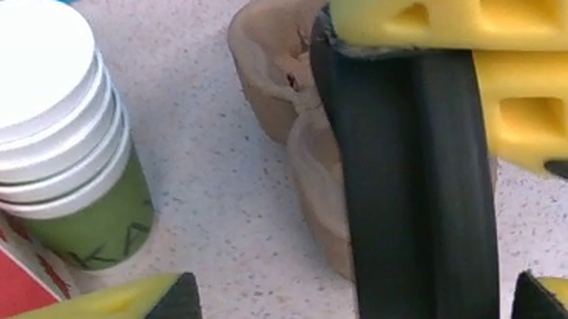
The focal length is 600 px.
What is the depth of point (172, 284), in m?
0.086
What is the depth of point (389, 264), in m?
0.093
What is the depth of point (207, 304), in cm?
37.6
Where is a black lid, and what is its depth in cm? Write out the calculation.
Pixel: (414, 213)
Edge pixels: (347, 212), (492, 186)
Size in the image = √((492 - 347)² + (212 - 186)²) = 147 px
Real size ≈ 2.3 cm
Distance = focal length × real size / size in the image = 600 × 2.3 / 147 = 9.4 cm
